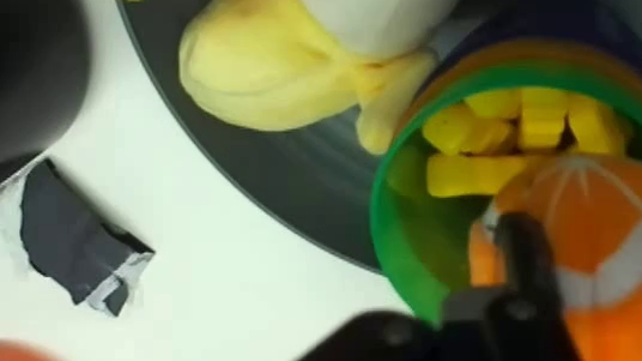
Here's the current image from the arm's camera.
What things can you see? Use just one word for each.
cup, plate, blocks, tape
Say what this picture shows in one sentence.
Your dark gripper is at the bottom of the view, near a green-rimmed cup holding yellow pieces and an orange and white item, with a soft-looking pale yellow object on a dark plate and a torn black scrap on the white surface.
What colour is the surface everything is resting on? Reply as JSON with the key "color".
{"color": "white"}
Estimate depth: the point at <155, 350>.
About 0.431 meters
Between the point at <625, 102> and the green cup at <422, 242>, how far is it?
About 0.067 meters
